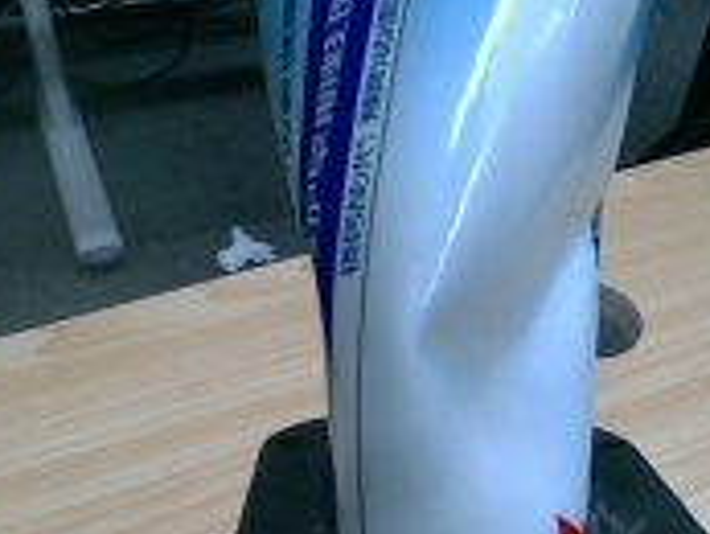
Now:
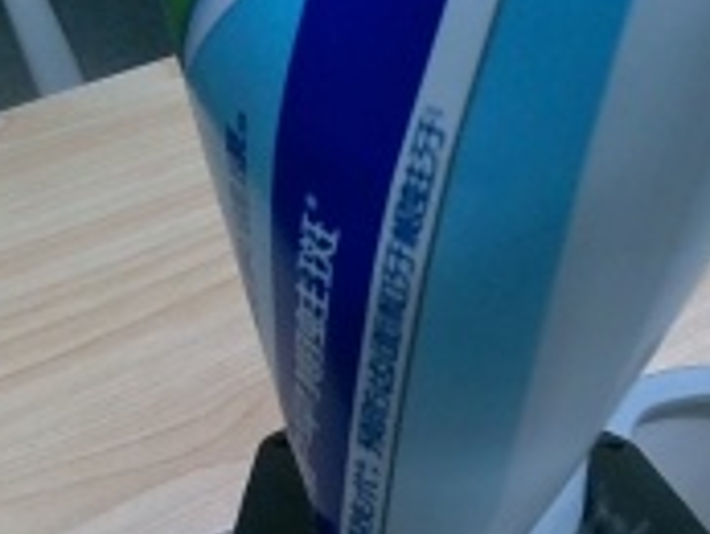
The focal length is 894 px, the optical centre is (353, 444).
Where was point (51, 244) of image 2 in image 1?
[89, 461]
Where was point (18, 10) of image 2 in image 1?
[58, 148]
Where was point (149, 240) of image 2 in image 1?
[181, 464]
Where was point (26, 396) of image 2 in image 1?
out of view
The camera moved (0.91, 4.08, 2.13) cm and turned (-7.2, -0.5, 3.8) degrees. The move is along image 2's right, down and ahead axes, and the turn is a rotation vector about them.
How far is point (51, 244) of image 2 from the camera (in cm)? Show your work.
In image 1: (89, 461)
Lens distortion: small
Without the rotation = (89, 461) rotated by (7.2, 0.5, -3.8) degrees = (94, 366)
Parallax in y = 366 - 244 = 122 px
Pixels from centre = 366 - 444 = -78 px
Depth = (focal length × move down - pixels from centre × move ahead) / parallax = (894 × 4.08 - (-78) × 2.13) / 122 = (3647.52 - (-166.14)) / 122 = 3813.66 / 122 = 31.3 cm
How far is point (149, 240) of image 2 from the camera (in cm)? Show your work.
In image 1: (181, 464)
Lens distortion: small
Without the rotation = (181, 464) rotated by (7.2, 0.5, -3.8) degrees = (186, 363)
Parallax in y = 363 - 240 = 123 px
Pixels from centre = 363 - 444 = -81 px
Depth = (focal length × move down - pixels from centre × move ahead) / parallax = (894 × 4.08 - (-81) × 2.13) / 123 = (3647.52 - (-172.53)) / 123 = 3820.05 / 123 = 31.1 cm
